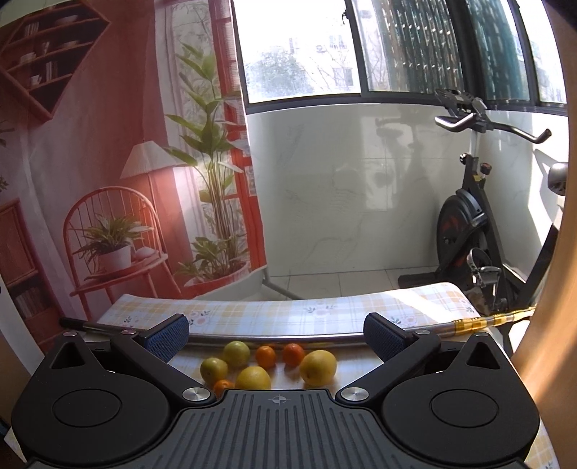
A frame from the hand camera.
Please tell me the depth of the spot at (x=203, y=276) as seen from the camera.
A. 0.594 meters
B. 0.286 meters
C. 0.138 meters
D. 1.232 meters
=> D.
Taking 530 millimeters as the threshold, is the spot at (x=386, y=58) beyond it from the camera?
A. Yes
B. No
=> A.
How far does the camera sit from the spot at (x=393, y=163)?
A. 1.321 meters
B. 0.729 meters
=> A.
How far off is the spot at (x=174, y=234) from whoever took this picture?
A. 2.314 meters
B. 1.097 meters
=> B.
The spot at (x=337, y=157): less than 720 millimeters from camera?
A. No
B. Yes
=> A.
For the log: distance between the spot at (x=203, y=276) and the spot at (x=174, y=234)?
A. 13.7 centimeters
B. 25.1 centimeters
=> B.
